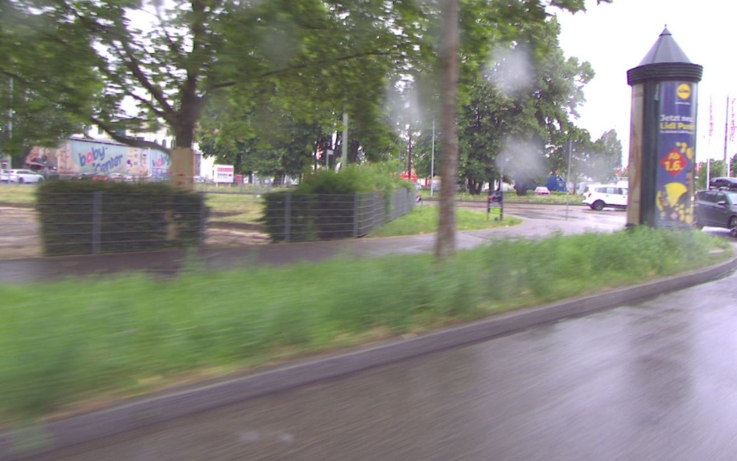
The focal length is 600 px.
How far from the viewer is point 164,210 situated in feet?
44.4

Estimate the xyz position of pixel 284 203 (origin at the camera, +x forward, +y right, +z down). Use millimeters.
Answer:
(16122, -2283, -717)

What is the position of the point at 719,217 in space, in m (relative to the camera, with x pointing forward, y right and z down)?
(23.83, 13.14, -0.53)

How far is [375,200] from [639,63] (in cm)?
857

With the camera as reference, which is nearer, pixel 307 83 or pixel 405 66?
pixel 405 66

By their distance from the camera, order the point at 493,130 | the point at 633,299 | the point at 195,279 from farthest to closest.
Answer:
1. the point at 493,130
2. the point at 633,299
3. the point at 195,279

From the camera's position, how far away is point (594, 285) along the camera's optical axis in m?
8.71

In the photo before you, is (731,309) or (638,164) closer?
(731,309)

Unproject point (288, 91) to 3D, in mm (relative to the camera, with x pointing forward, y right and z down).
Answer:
(20886, -2837, -4721)

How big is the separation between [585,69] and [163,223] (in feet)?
220

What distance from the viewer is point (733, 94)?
59.5 metres

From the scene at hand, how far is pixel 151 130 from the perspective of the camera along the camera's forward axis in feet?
55.5

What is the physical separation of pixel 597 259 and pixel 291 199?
8.63 m

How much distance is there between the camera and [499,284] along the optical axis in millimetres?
7761

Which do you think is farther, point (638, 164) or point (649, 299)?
point (638, 164)

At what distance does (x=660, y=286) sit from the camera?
32.4ft

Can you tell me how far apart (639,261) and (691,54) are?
6.94m

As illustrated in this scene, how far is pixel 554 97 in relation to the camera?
224ft

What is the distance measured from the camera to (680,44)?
15.0m

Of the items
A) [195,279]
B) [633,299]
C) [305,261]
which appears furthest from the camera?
[305,261]

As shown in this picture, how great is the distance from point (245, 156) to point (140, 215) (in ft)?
204

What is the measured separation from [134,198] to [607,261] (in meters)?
9.55

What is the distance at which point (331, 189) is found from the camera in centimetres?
1735
